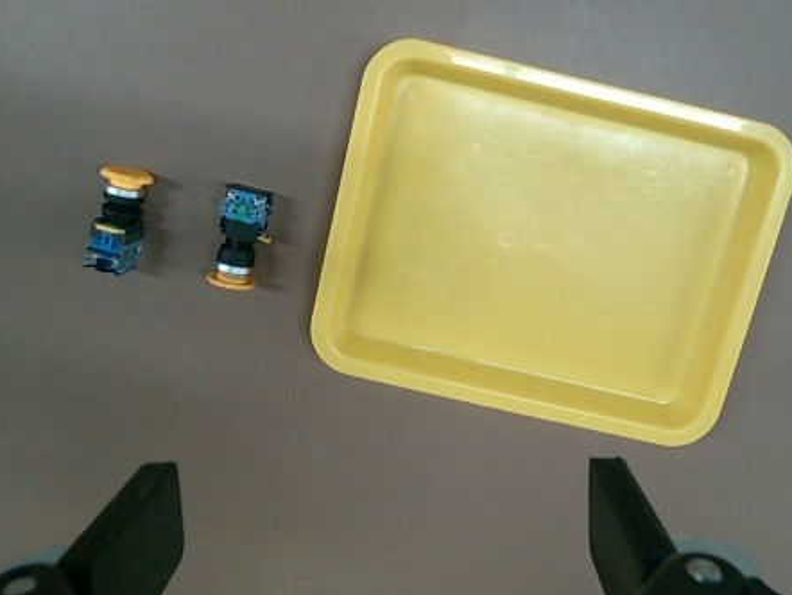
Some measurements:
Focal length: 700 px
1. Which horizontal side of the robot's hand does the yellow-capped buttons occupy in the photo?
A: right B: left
B
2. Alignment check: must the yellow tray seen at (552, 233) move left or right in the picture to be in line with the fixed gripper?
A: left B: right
A
